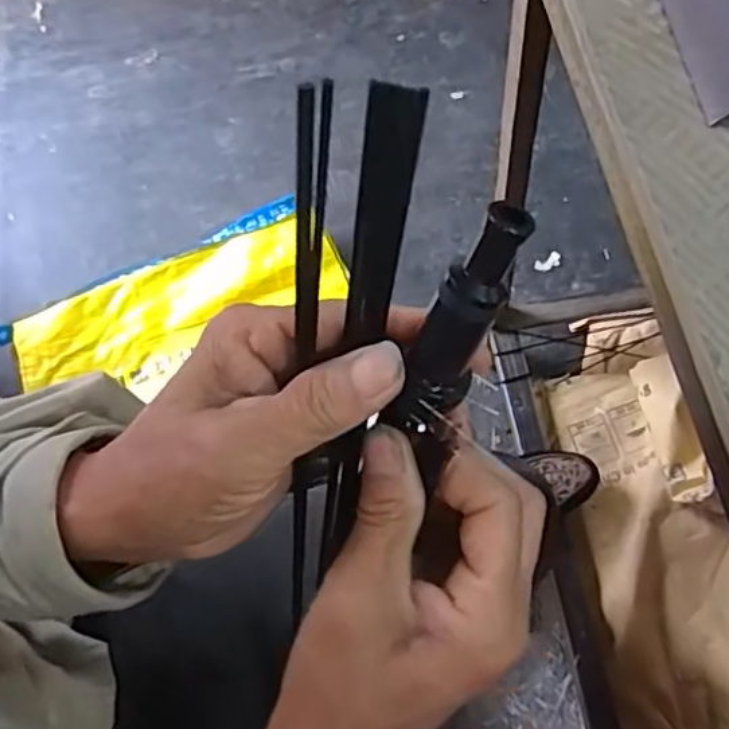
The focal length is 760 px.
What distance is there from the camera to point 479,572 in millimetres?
226

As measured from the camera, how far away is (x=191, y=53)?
1525 millimetres

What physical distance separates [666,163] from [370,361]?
0.210 meters

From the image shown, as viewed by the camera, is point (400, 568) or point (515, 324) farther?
point (515, 324)

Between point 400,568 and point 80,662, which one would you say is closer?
point 400,568

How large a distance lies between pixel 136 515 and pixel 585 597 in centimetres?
78.3

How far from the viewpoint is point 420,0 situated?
5.017ft

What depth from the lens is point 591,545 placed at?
0.946 meters

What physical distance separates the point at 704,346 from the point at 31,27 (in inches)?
66.58

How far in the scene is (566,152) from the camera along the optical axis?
134.8cm

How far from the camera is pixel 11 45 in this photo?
1.605m

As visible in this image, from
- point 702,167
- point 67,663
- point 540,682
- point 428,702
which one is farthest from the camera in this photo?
point 540,682

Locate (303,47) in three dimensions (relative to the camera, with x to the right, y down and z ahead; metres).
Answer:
(-0.115, -0.635, 1.521)

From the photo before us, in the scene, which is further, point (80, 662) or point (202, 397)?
point (80, 662)

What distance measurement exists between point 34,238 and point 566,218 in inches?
36.43

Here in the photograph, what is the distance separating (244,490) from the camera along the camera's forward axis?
0.225 metres

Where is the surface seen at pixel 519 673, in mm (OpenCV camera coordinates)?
(211, 409, 1001)

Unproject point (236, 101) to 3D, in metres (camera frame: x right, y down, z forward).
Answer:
(-0.232, -0.495, 1.447)

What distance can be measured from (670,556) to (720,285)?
2.294 feet

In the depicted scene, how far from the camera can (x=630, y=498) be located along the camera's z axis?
37.10 inches

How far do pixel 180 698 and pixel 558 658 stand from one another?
70.4cm

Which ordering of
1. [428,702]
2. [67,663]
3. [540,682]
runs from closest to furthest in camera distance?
[428,702] → [67,663] → [540,682]

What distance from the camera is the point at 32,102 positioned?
1.518 m
